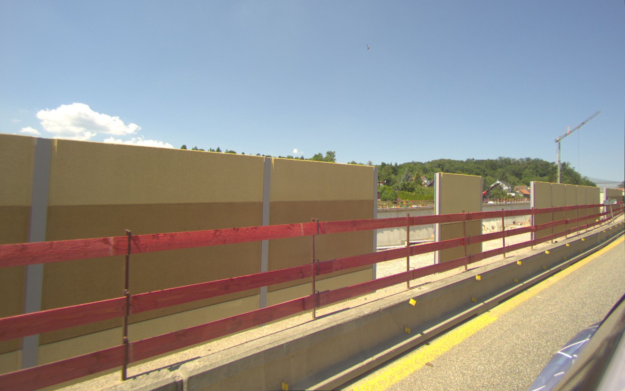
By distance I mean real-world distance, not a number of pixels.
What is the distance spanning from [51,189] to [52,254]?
119cm

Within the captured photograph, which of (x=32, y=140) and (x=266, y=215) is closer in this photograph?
(x=32, y=140)

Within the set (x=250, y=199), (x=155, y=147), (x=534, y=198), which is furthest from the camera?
(x=534, y=198)

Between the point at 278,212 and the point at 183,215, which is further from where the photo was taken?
the point at 278,212

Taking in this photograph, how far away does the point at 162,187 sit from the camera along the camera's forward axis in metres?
7.44

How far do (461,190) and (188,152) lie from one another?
1438cm

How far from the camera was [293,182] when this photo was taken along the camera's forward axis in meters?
9.89

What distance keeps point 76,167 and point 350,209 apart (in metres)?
8.00

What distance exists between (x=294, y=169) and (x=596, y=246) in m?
8.53

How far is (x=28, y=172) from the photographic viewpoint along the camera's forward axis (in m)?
5.94

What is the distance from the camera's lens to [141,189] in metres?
7.16

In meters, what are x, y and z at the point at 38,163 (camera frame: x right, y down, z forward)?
(-5.04, -0.52, 6.04)

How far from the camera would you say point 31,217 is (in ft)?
19.6

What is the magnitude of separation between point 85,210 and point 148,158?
5.24 feet

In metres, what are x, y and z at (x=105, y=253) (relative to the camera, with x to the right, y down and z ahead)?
(-4.19, 1.22, 6.67)

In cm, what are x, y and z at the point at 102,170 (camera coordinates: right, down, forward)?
(-425, -43, 669)

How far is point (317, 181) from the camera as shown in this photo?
34.5 ft

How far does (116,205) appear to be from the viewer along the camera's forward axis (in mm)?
6827

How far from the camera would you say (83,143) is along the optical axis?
647 cm

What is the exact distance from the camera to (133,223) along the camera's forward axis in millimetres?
7016

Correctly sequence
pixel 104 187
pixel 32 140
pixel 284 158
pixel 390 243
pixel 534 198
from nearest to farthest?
pixel 32 140 < pixel 104 187 < pixel 284 158 < pixel 534 198 < pixel 390 243

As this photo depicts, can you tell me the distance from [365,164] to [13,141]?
31.8 feet

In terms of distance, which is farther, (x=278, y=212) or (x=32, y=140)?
(x=278, y=212)
